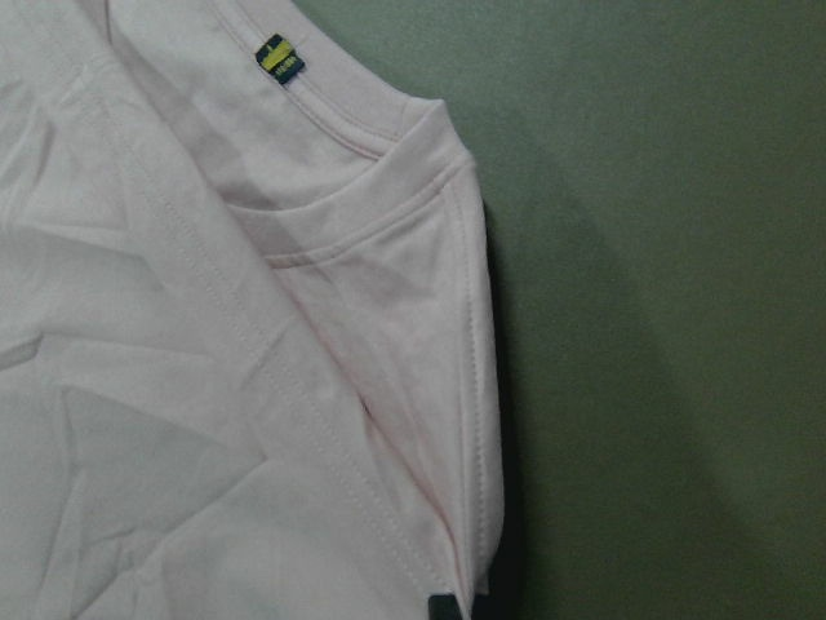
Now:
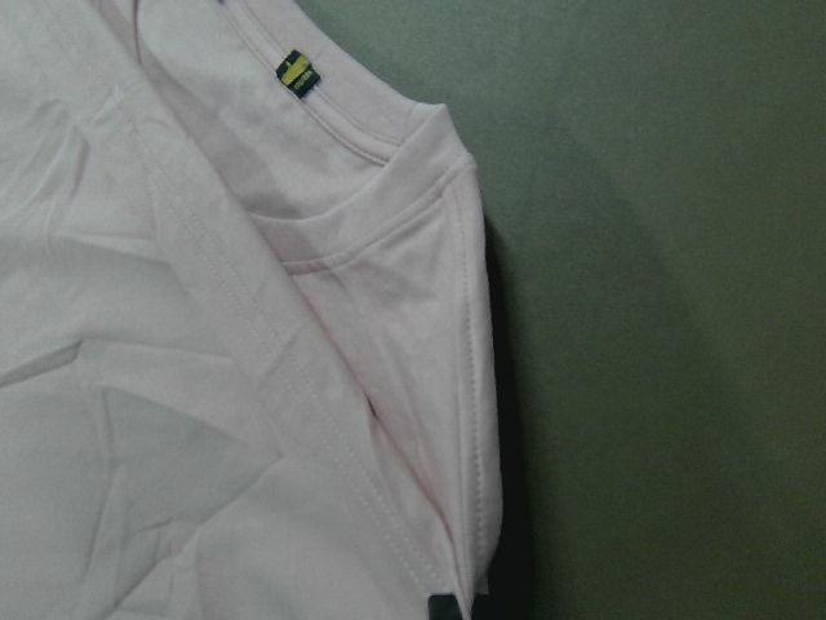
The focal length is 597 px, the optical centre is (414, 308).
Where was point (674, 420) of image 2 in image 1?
[684, 433]
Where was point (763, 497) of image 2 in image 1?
[778, 517]
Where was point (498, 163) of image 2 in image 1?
[499, 158]
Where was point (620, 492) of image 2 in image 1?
[625, 510]
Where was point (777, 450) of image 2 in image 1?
[793, 466]
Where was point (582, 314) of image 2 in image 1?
[587, 320]
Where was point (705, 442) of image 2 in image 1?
[716, 457]
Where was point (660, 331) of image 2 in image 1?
[669, 338]
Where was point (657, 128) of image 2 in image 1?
[668, 123]
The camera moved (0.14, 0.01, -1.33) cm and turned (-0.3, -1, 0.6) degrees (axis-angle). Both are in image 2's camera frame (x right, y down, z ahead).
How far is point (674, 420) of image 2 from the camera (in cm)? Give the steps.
Match in image 1: (684, 433)
Lens distortion: small
Without the rotation = (684, 433) rotated by (0.3, 1, -0.6) degrees = (698, 428)
Disparity in x = 698 - 674 = 24 px
Pixels from centre = 698 - 414 = 284 px
Depth = (focal length × move right - pixels from centre × move ahead) / disparity = (597 × 0.14 - 284 × (-1.33)) / 24 = (83.58 - (-377.72)) / 24 = 461.3 / 24 = 19.2 cm
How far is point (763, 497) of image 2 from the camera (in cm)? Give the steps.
Match in image 1: (778, 517)
Lens distortion: small
Without the rotation = (778, 517) rotated by (0.3, 1, -0.6) degrees = (794, 512)
Disparity in x = 794 - 763 = 31 px
Pixels from centre = 794 - 414 = 380 px
Depth = (focal length × move right - pixels from centre × move ahead) / disparity = (597 × 0.14 - 380 × (-1.33)) / 31 = (83.58 - (-505.4)) / 31 = 588.98 / 31 = 19.0 cm
